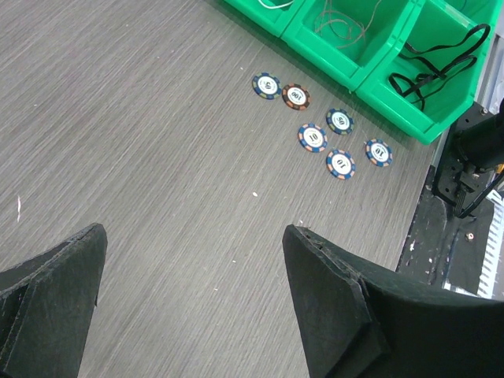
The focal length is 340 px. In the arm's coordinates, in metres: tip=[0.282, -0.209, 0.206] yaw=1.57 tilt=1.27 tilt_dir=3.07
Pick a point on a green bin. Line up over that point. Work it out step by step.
Green bin: pixel (349, 62)
Where the gripper would land: (155, 284)
Error right in the image: about 0.228 m
Error up in the image: about 0.276 m
Image right, in the arm's axes = (cos(yaw), sin(yaw)) = (cos(1.57), sin(1.57)) = (0.001, 1.000)
Image up, in the arm's axes = (-sin(yaw), cos(yaw)) = (-1.000, 0.001)
Move = error right * image right + error up * image up = 0.228 * (0.001, 1.000) + 0.276 * (-1.000, 0.001) = (-0.276, 0.228) m
Target = tip + move = (0.282, -0.209) + (-0.276, 0.228) = (0.006, 0.019) m
Distance to move = sqrt((-0.276)^2 + 0.228^2) = 0.358 m
Lined up to begin with (within 0.02 m)? 0.358 >= 0.02, so no
